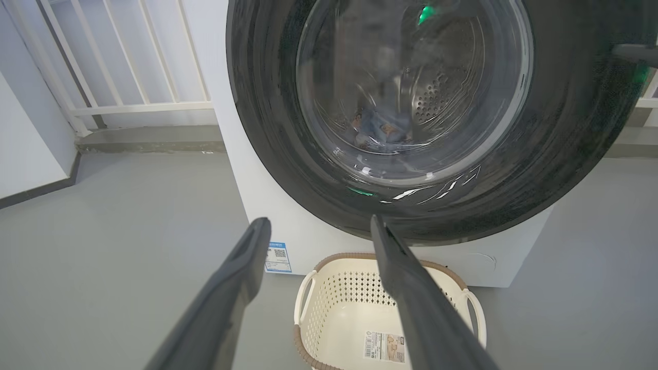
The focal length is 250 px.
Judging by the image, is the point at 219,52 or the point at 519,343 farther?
the point at 519,343

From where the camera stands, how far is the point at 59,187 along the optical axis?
39.19 inches

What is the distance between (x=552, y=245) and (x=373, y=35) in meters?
0.688

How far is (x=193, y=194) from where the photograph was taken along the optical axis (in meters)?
0.913

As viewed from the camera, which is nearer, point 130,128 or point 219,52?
point 219,52

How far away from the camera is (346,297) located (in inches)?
21.09

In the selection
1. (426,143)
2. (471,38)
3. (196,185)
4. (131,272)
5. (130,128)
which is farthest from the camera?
(130,128)

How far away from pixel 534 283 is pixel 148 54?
1.517m

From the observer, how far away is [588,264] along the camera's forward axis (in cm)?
55.6

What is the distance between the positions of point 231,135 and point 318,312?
1.181ft

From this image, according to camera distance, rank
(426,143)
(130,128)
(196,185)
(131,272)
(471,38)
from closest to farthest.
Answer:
(471,38)
(426,143)
(131,272)
(196,185)
(130,128)

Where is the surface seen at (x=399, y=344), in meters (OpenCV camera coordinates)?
(0.134, 0.310, 0.462)

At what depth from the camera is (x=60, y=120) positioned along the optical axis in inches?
43.89

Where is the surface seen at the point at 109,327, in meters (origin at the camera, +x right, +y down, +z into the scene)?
(-0.482, 0.325, 0.524)

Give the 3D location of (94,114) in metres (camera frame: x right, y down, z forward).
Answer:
(-1.188, -0.332, 1.216)

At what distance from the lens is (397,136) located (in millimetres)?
391

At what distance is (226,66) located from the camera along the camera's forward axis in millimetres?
340

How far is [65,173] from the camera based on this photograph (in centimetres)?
98.7

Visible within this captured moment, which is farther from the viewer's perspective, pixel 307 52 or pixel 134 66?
pixel 134 66

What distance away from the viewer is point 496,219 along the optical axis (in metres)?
0.371

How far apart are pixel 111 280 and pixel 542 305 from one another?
3.315 feet

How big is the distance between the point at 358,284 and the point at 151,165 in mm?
1107

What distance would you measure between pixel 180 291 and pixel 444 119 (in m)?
0.675
